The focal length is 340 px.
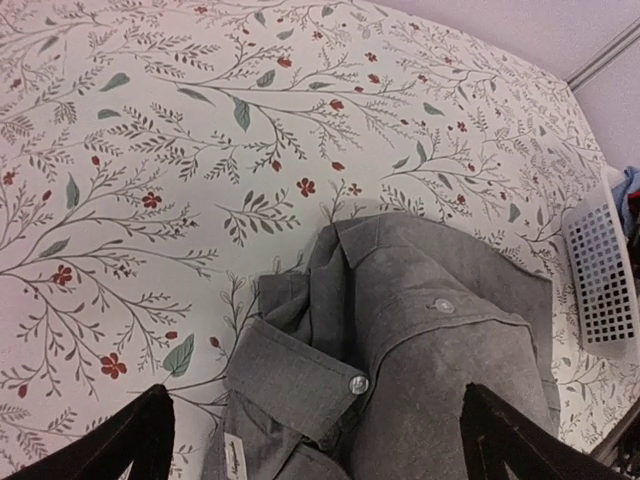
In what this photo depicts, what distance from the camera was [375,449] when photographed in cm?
15.8

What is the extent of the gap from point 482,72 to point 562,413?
19.94 inches

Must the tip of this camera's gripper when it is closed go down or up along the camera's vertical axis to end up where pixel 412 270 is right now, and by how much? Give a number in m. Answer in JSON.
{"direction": "up", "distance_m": 0.030}

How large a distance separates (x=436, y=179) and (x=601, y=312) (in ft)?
0.898

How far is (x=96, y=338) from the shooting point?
197 mm

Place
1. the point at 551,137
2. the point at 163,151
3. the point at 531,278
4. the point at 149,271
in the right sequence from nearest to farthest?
the point at 149,271 → the point at 163,151 → the point at 531,278 → the point at 551,137

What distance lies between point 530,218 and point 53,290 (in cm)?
50.4

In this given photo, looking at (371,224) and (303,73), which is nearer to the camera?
(371,224)

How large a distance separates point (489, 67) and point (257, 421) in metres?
0.592

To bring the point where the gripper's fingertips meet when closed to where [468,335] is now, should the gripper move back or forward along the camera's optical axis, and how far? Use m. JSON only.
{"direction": "forward", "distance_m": 0.070}

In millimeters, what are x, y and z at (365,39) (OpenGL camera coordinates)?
(62, 252, -386)

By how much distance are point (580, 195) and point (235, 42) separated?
56.6 cm

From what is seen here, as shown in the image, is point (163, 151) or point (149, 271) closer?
point (149, 271)

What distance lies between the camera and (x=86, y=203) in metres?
0.222

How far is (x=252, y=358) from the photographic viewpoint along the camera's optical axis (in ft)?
0.625

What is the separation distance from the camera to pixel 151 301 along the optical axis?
0.218 meters

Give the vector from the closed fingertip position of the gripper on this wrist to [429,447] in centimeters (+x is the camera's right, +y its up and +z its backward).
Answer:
(5.2, -4.7, -3.8)

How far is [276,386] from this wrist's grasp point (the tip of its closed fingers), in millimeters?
99

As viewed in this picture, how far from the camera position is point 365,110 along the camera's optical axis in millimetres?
340

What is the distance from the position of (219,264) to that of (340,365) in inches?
4.54

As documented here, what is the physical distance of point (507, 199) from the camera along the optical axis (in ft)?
1.223

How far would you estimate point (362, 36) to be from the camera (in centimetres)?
38.6

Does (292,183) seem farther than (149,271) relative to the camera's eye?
Yes

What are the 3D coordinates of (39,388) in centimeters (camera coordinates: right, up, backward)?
(-19.6, -10.8, -16.9)

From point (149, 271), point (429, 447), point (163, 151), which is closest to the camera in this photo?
point (429, 447)

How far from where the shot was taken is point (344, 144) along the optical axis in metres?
0.315

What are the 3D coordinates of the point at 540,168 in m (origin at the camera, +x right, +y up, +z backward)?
(0.333, 0.100, -0.427)
